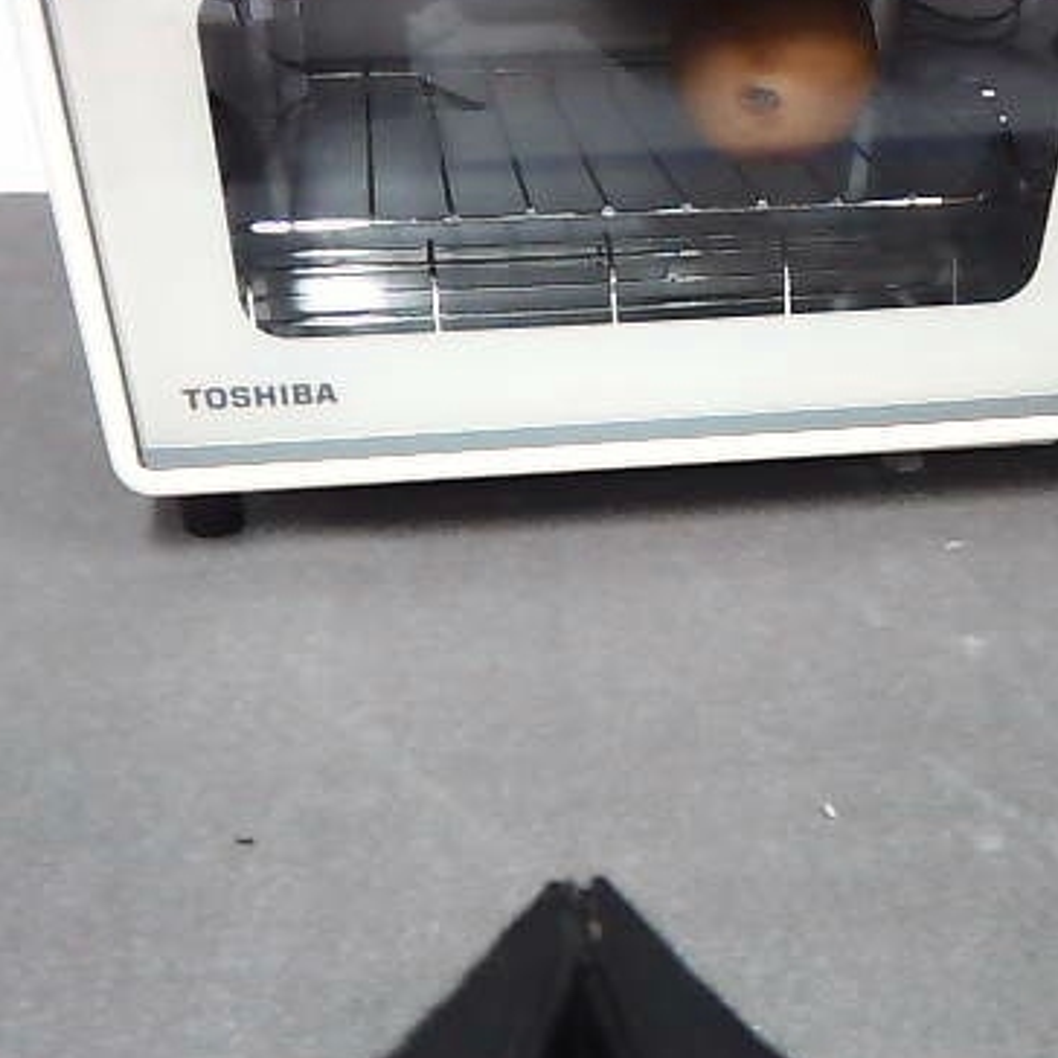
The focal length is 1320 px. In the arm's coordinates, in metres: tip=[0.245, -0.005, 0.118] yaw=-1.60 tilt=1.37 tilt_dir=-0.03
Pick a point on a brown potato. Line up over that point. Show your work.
Brown potato: at (739, 79)
Spot straight below the gripper: below the picture
Error right in the picture ~ 0.040 m
Error up in the picture ~ 0.279 m
Picture right, in the arm's axes = (cos(yaw), sin(yaw)) = (cos(-1.60), sin(-1.60)) = (-0.029, -1.000)
Picture up, in the arm's axes = (-sin(yaw), cos(yaw)) = (1.000, -0.029)
Move = error right * picture right + error up * picture up = 0.040 * (-0.029, -1.000) + 0.279 * (1.000, -0.029) = (0.278, -0.048) m
New position = tip + move = (0.245, -0.005) + (0.278, -0.048) = (0.523, -0.053) m
Length of the move = sqrt(0.278**2 + (-0.048)**2) = 0.282 m
Lined up before the move (within 0.02 m)? 0.282 >= 0.02, so no
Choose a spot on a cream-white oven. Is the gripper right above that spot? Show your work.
Cream-white oven: at (882, 260)
Spot straight below the gripper: below the picture
Error right in the picture ~ 0.085 m
Error up in the picture ~ 0.287 m
Picture right, in the arm's axes = (cos(yaw), sin(yaw)) = (cos(-1.60), sin(-1.60)) = (-0.029, -1.000)
Picture up, in the arm's axes = (-sin(yaw), cos(yaw)) = (1.000, -0.029)
Move = error right * picture right + error up * picture up = 0.085 * (-0.029, -1.000) + 0.287 * (1.000, -0.029) = (0.285, -0.093) m
New position = tip + move = (0.245, -0.005) + (0.285, -0.093) = (0.530, -0.098) m
Length of the move = sqrt(0.285**2 + (-0.093)**2) = 0.300 m
Lined up (within 0.02 m)? 0.300 >= 0.02, so no
